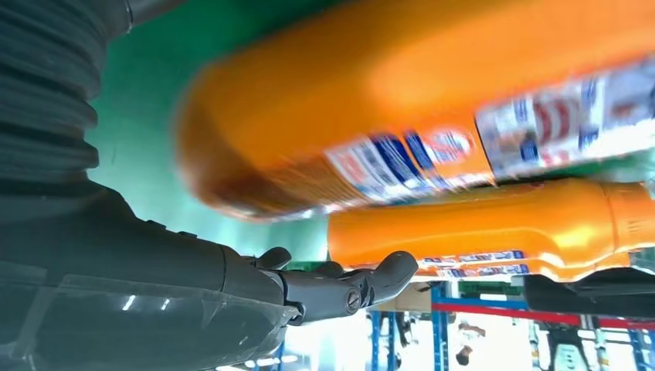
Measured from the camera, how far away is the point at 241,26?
0.149 meters

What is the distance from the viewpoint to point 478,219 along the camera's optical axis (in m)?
0.267

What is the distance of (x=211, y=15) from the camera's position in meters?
0.143

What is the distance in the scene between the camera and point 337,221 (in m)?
0.324

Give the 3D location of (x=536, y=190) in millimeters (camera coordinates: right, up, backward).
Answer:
(165, -1, -260)

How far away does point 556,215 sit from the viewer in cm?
24.7

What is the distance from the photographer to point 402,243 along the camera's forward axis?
29.6cm

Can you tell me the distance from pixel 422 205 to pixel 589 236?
0.123 metres

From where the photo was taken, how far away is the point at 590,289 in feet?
2.007

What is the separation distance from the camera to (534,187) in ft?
0.863

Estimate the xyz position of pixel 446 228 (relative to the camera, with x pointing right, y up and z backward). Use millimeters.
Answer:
(100, -33, -278)

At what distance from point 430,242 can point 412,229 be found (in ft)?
0.061

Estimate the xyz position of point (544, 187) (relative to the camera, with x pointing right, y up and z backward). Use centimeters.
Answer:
(17.1, 0.2, -25.8)

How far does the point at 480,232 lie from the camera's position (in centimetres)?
26.7
